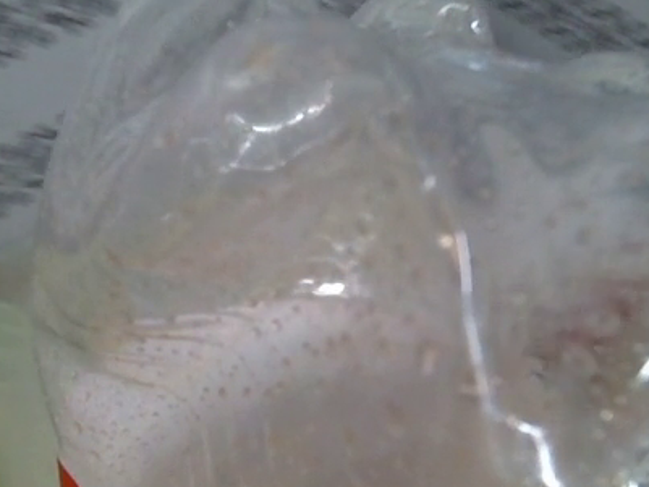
(1) the depth at the spot at pixel (586, 20)? Measure in centimetres. Round it. Tell me briefly.
Solution: I'd say 70 cm.
(2) camera to the spot at pixel (42, 165) distance pls
Measure in centimetres. Round it. Tell me briefly.
Solution: The spot at pixel (42, 165) sits about 53 cm away.
(3) What's the length of the vector from the spot at pixel (586, 20) to the spot at pixel (31, 455)? Measure in centimetres. Round it. Tell me briefly.
Solution: 71 cm or so.
(4) Give me the depth of the spot at pixel (31, 455). Measure in centimetres. Round it. Tell me briefly.
Solution: Around 17 cm.
